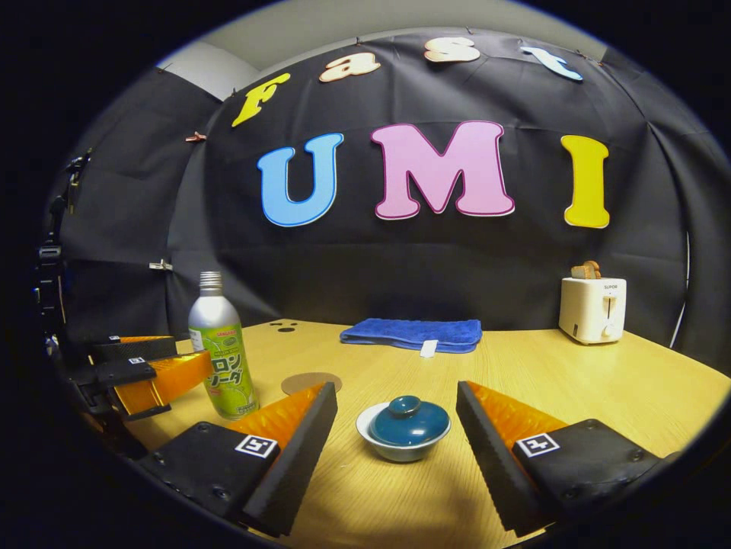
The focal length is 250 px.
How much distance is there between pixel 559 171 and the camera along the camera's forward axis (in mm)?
429

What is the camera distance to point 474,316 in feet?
2.046

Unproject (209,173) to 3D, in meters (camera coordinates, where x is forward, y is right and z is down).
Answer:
(0.835, -0.713, -0.504)

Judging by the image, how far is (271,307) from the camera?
878 mm

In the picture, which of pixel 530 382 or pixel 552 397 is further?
pixel 530 382

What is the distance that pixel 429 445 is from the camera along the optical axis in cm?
13.4

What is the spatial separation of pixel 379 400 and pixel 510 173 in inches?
24.94

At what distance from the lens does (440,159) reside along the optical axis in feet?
1.797

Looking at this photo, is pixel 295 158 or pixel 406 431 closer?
pixel 406 431

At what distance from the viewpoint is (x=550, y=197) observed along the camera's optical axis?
0.464 metres

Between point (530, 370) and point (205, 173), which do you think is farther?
point (205, 173)

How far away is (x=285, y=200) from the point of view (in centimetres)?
72.1

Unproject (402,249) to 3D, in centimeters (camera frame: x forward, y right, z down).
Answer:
(65.3, 10.0, -7.7)

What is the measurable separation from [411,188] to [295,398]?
60.7 centimetres

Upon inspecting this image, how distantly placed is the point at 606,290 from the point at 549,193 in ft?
1.034

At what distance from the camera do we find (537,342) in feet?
1.489

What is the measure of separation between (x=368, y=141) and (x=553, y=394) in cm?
77.3

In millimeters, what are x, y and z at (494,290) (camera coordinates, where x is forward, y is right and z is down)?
(586, 345, 47)

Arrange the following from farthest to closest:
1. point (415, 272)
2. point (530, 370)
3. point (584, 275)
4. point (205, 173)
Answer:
1. point (205, 173)
2. point (415, 272)
3. point (584, 275)
4. point (530, 370)

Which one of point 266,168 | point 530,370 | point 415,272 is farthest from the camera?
point 266,168

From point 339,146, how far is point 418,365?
688 millimetres

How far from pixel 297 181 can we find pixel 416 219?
1.303 ft

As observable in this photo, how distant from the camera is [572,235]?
0.463 metres
